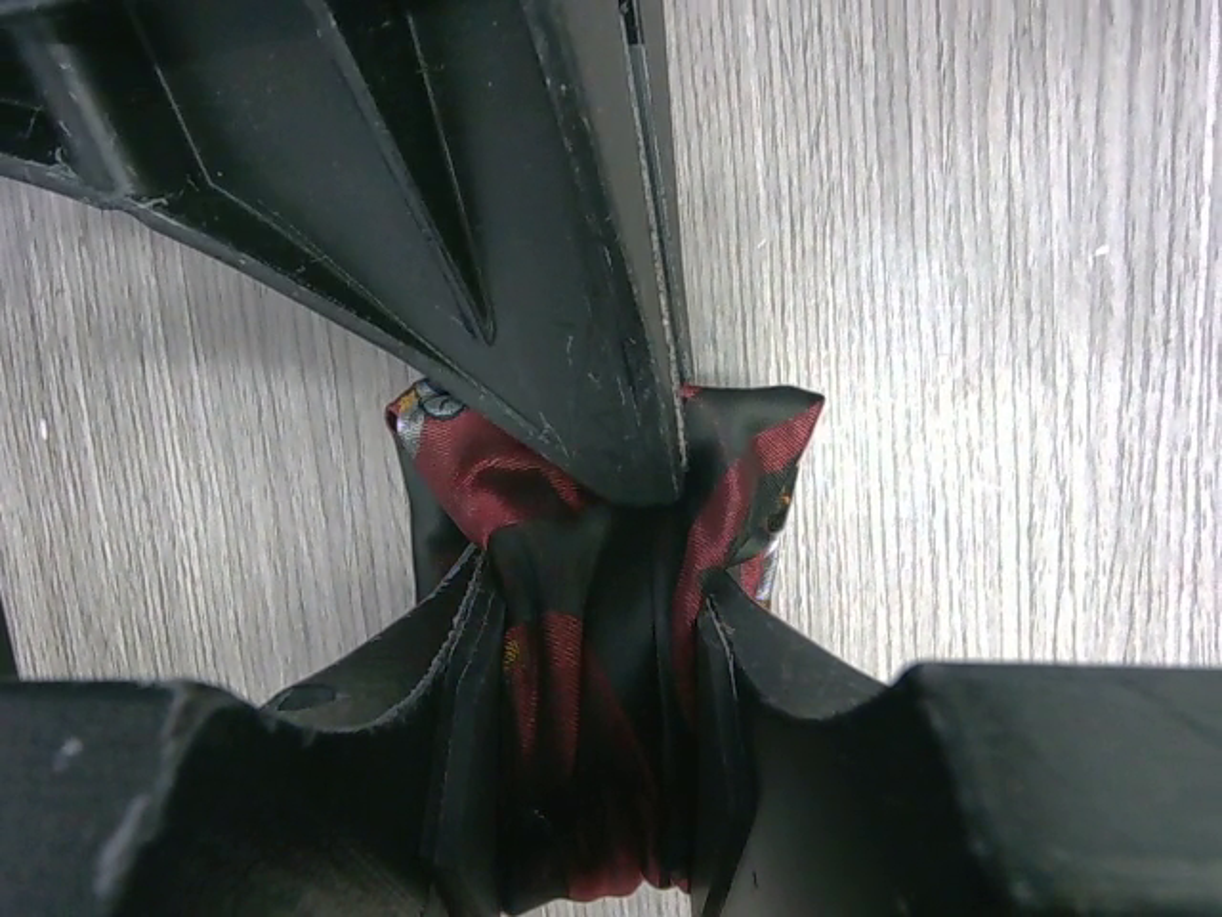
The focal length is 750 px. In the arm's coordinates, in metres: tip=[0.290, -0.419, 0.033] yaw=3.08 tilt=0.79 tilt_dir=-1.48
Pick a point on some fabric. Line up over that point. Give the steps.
Fabric: pixel (600, 583)
Where the gripper would land: (595, 554)
Offset right in the image ≈ 0.006 m
Offset up in the image ≈ 0.002 m
Image right, in the arm's axes = (cos(yaw), sin(yaw)) = (cos(3.08), sin(3.08)) = (-0.998, 0.062)
Image up, in the arm's axes = (-sin(yaw), cos(yaw)) = (-0.062, -0.998)
Move = offset right * image right + offset up * image up = 0.006 * (-0.998, 0.062) + 0.002 * (-0.062, -0.998) = (-0.006, -0.002) m
New position = tip + move = (0.290, -0.419) + (-0.006, -0.002) = (0.284, -0.421) m
Distance to move = sqrt((-0.006)^2 + (-0.002)^2) = 0.006 m
Lined up before moving (within 0.02 m)? 0.006 < 0.02, so yes
